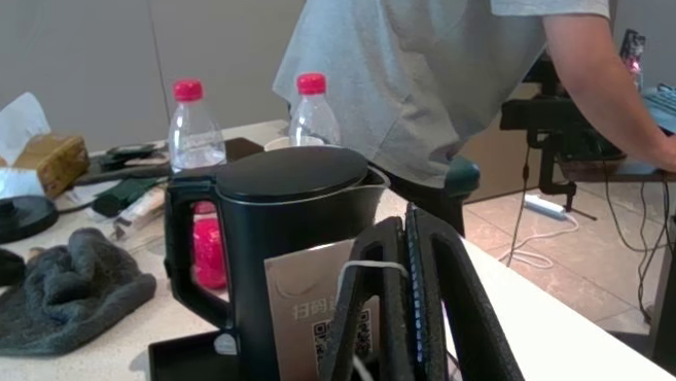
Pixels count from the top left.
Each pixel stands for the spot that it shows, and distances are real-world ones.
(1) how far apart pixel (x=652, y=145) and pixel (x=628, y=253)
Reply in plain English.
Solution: It's about 141.2 centimetres.
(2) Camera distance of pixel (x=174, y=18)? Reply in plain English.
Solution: 220.6 centimetres, roughly.
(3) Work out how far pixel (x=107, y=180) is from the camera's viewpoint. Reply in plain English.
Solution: I'd estimate 109.4 centimetres.
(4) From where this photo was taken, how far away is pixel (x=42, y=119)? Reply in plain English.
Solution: Depth: 110.3 centimetres.
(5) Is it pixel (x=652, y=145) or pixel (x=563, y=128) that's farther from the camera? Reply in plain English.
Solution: Pixel (x=563, y=128).
